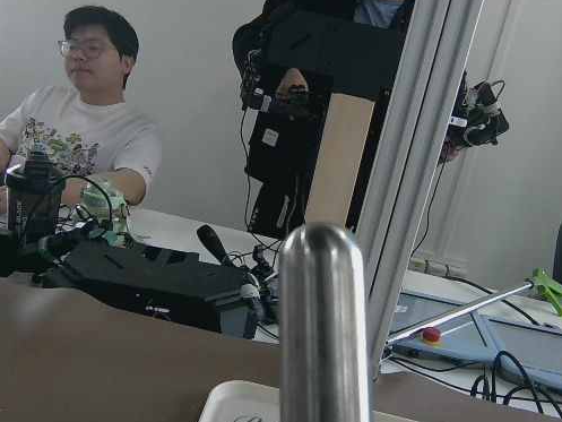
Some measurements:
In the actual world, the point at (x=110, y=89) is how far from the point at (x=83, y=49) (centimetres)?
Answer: approx. 14.1cm
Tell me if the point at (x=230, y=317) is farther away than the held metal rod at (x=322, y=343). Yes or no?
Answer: yes
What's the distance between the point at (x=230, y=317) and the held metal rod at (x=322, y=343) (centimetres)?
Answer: approx. 60.1cm
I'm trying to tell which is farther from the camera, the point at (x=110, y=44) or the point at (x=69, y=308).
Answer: the point at (x=110, y=44)
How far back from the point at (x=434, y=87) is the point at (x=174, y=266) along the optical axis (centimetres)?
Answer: approx. 23.8cm
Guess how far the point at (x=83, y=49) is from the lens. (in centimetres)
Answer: approx. 156.0cm
